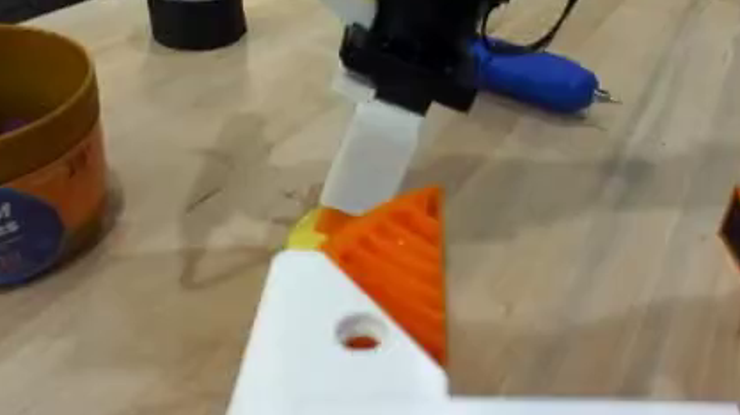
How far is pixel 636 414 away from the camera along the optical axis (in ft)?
0.330

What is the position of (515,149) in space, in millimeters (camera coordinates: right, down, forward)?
(118, -46, 510)

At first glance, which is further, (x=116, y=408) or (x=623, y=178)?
(x=623, y=178)

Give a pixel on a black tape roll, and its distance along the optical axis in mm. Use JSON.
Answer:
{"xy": [197, 7], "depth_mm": 585}

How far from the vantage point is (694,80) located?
0.625 m

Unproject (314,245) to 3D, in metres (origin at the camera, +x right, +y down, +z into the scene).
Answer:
(-0.031, 0.022, 0.384)

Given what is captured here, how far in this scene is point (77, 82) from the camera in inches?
16.04

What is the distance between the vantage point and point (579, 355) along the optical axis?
0.353 meters

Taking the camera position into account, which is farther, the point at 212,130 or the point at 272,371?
the point at 212,130

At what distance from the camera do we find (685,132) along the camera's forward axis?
0.546 m

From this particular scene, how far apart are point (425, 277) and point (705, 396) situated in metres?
0.257

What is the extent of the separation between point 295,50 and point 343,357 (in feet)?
1.761

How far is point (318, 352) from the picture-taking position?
126 millimetres

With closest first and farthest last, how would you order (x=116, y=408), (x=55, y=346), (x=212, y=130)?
(x=116, y=408)
(x=55, y=346)
(x=212, y=130)

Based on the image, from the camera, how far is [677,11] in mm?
774

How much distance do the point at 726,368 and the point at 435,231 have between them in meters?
0.269

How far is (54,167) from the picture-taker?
0.346m

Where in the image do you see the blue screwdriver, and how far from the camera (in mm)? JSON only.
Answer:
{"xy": [527, 73], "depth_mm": 543}

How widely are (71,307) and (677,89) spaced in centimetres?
54.5
